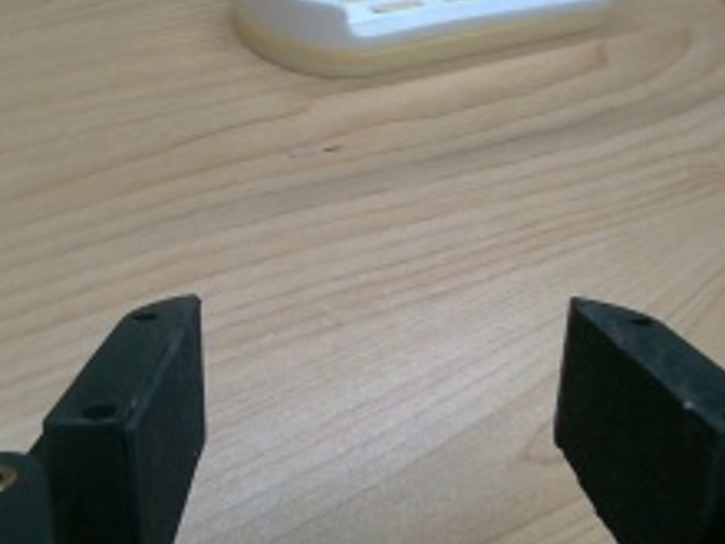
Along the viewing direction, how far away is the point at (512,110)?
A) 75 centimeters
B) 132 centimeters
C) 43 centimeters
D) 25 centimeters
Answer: D) 25 centimeters
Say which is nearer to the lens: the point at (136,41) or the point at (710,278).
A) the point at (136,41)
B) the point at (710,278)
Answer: B) the point at (710,278)
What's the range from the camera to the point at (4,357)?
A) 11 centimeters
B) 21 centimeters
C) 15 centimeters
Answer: C) 15 centimeters
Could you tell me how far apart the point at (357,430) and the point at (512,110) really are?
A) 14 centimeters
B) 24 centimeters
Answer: A) 14 centimeters
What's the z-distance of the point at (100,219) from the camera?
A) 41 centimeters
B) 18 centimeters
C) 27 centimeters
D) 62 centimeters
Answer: B) 18 centimeters
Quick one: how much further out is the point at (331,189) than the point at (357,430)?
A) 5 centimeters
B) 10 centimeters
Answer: A) 5 centimeters
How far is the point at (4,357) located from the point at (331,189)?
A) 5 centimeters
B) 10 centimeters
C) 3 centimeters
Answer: B) 10 centimeters
